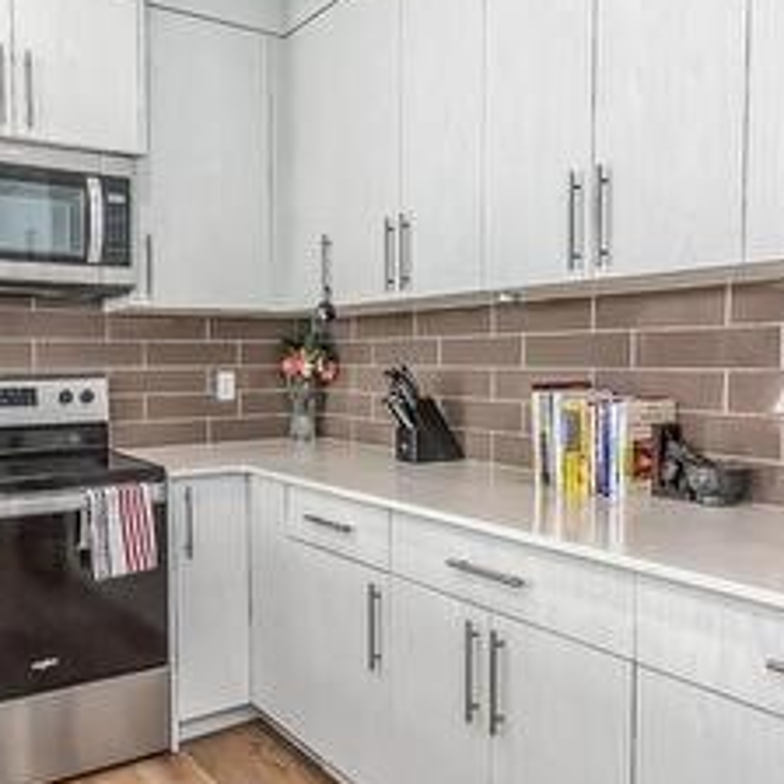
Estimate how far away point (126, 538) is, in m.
2.168
